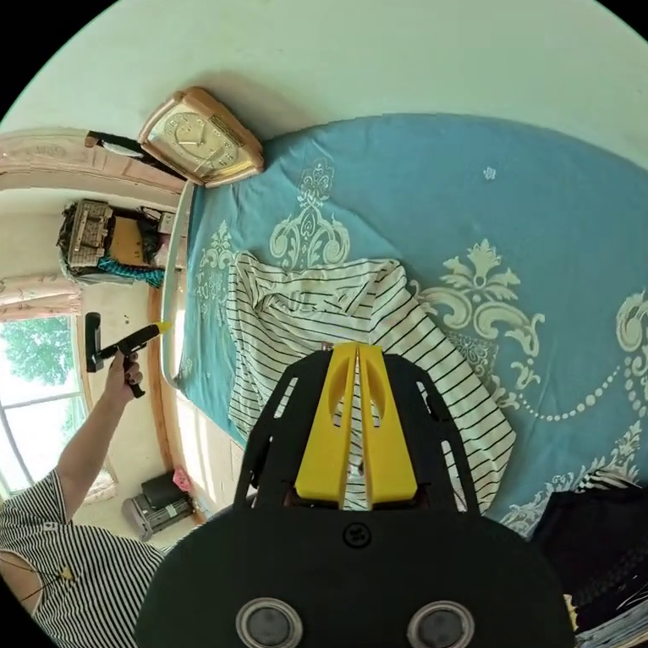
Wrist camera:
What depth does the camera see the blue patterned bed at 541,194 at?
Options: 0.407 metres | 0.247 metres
0.247 metres
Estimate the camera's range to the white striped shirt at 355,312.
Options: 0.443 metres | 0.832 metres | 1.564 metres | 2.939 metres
0.443 metres
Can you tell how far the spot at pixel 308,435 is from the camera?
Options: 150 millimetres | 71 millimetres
71 millimetres
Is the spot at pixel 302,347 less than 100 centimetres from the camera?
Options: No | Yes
Yes
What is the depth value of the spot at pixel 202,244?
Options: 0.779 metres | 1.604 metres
0.779 metres
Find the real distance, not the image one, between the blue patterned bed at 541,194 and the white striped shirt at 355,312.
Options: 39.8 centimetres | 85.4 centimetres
39.8 centimetres
